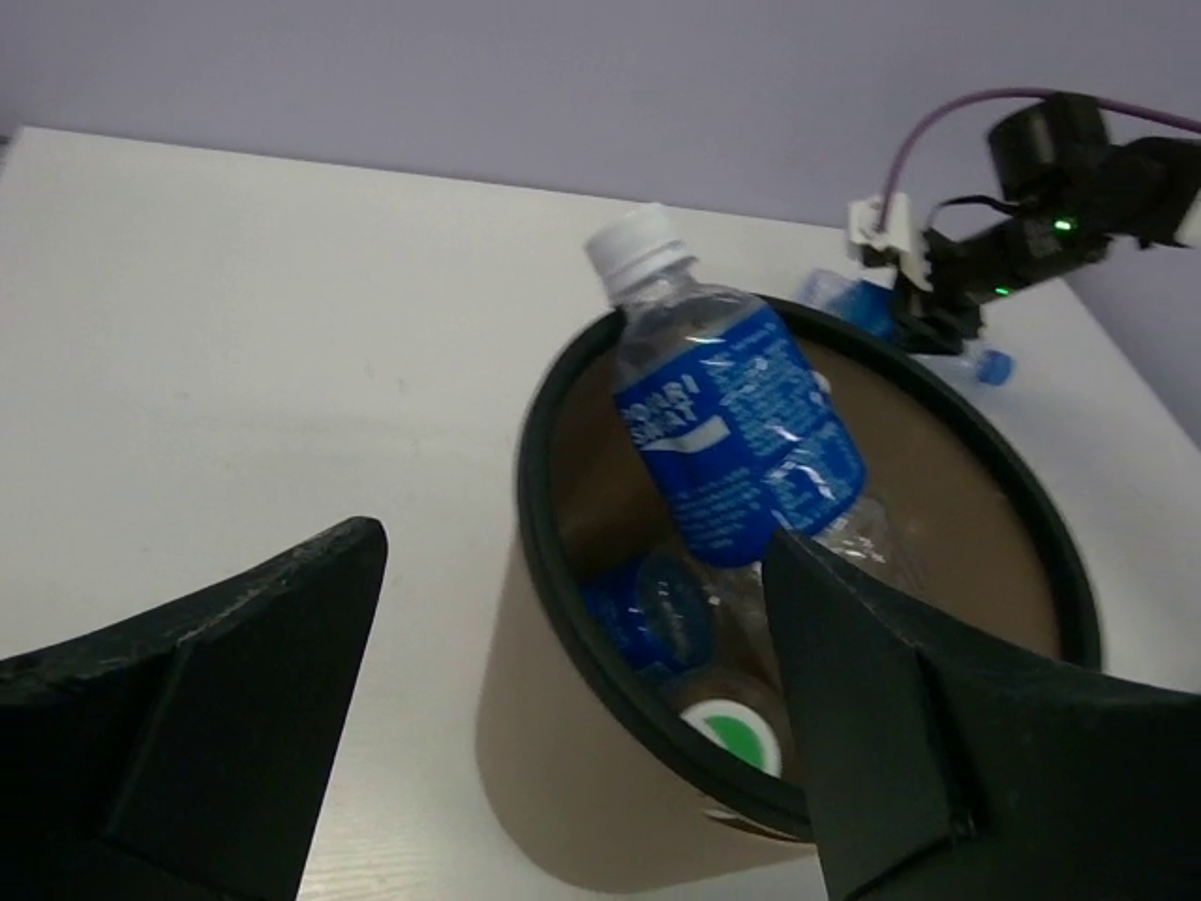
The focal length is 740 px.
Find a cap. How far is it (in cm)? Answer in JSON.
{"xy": [635, 244], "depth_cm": 23.1}
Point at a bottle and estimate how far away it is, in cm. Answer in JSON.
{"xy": [740, 436], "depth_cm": 21.8}
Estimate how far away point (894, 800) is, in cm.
8.3
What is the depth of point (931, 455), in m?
0.30
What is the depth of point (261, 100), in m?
0.62
